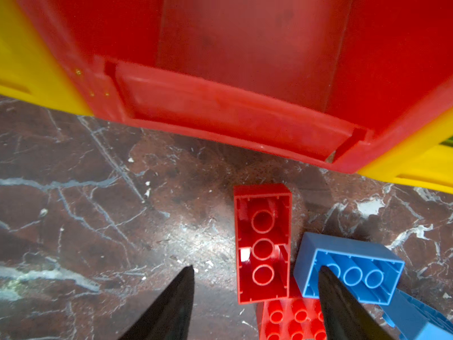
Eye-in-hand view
Input: To push the blue brick at x=352, y=265 out of the shot without it ever being centred, should the camera turn left or right?
Output: left
Input: To drop the blue brick at x=352, y=265 out of the shot soonest, which way should the camera pan, left or right?
Output: left
